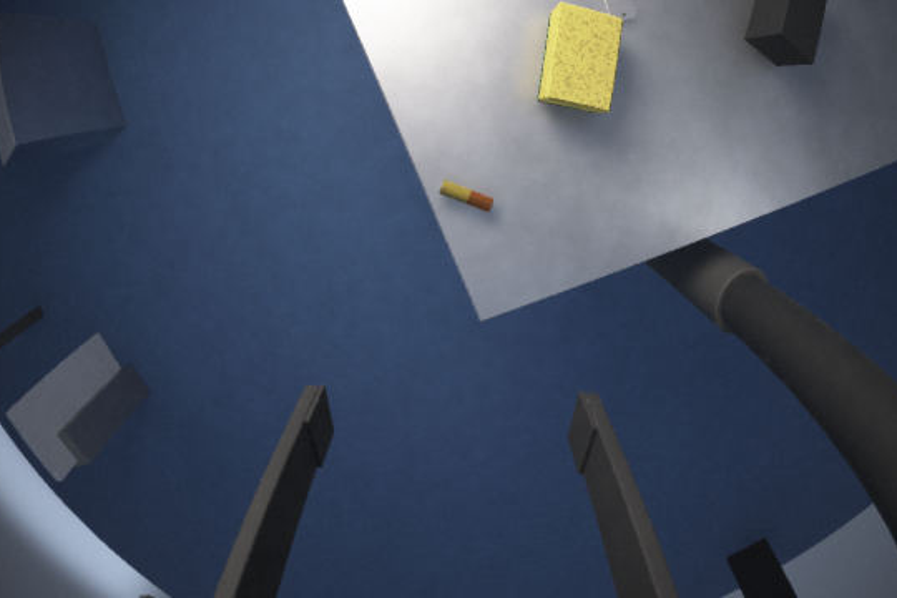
Give me the side offset to point (685, 228), measured from the fingertips. Tell me briefly.
Looks like 24.8 cm to the right.
How big is the sideways gap from the hand to the battery at (465, 196), and which way? Tell me briefly.
Best guess: 0.8 cm to the right.
Would the gripper have to move left or right to meet the sponge at (580, 58)? Tell me briefly.
From what I can see, right.
Align with point (517, 25): left or right? Tell me briefly.
I'd say right.
sideways + vertical offset from gripper axis to point (642, 200)
Tell me briefly.
It needs 18.9 cm to the right and 0.1 cm up.
How far in front of the end effector tip, along its axis, is point (642, 200)? Tell me briefly.
Close to 30.4 cm.
What advance is still needed to bring the fingertips level with the battery at (465, 196)? Tell me briefly.
Something like 28.8 cm.
